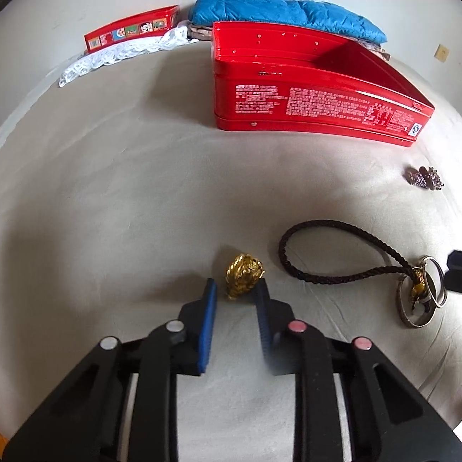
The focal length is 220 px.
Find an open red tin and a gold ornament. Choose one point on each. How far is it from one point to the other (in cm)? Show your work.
Open red tin: at (306, 82), depth ≈ 13.6 cm
Gold ornament: at (245, 275), depth ≈ 12.1 cm
Difference in the image plane ≈ 15.2 cm
Depth difference = 13.6 - 12.1 = 1.5 cm
Total distance = sqrt(difference in the image plane^2 + depth difference^2) = sqrt(15.2^2 + 1.5^2) = 15.3 cm
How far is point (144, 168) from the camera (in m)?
0.160
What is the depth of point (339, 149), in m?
0.178
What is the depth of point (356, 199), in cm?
15.3
